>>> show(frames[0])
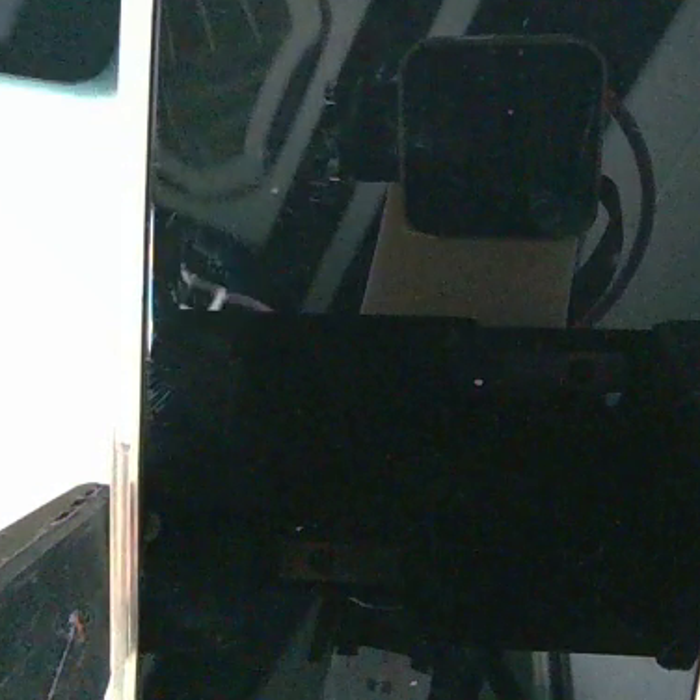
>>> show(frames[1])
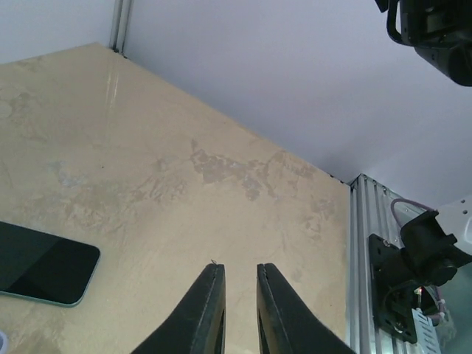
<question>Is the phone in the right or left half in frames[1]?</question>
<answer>left</answer>
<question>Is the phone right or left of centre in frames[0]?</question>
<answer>right</answer>
